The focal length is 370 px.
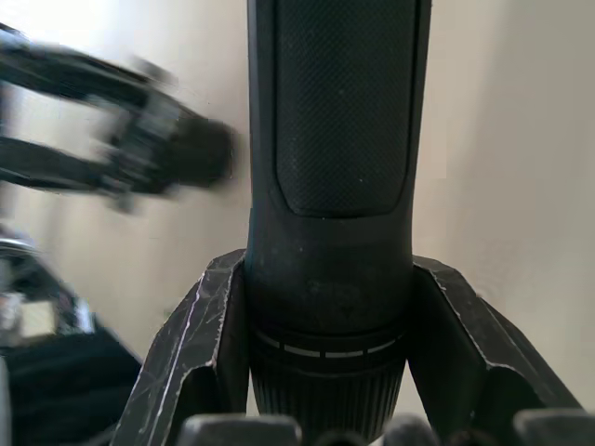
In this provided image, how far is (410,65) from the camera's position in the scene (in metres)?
0.06

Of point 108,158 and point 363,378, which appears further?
point 108,158

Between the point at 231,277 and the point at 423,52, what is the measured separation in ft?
0.18

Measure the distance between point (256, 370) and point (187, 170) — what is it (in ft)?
0.47

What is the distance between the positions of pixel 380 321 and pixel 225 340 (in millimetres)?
30

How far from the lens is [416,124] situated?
6.5cm

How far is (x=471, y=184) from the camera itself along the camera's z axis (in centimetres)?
12.2

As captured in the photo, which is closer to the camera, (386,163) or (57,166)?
(386,163)

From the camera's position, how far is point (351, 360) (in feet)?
0.23

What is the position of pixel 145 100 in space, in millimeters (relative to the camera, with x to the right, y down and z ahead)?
(-78, -60, 183)

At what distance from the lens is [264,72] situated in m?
0.06

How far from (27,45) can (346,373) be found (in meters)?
0.18

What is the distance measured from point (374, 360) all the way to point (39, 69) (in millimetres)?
183

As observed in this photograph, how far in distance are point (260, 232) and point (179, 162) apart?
0.14 metres

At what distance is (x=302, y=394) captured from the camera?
0.07 m

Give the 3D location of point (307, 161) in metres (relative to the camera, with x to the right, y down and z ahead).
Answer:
(0.001, -0.010, 0.062)

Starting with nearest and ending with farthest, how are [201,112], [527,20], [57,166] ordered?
1. [527,20]
2. [57,166]
3. [201,112]

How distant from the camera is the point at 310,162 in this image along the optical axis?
62 millimetres

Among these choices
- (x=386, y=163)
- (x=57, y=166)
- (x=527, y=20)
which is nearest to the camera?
(x=386, y=163)

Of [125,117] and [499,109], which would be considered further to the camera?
[125,117]

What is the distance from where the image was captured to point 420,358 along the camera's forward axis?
76mm

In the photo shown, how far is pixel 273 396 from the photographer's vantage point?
0.262 ft

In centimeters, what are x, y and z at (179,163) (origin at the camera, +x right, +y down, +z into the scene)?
(-6.4, -3.0, 19.4)
